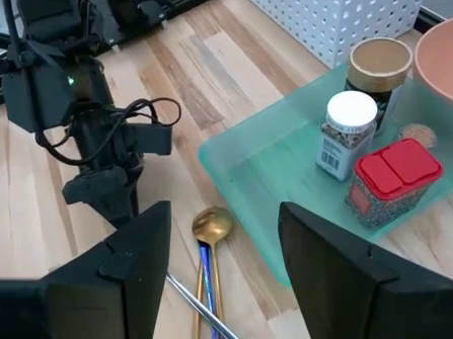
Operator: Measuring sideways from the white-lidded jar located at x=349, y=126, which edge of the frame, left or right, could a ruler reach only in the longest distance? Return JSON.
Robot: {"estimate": "left"}
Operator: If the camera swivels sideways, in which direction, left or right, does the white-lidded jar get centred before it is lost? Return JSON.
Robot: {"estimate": "right"}
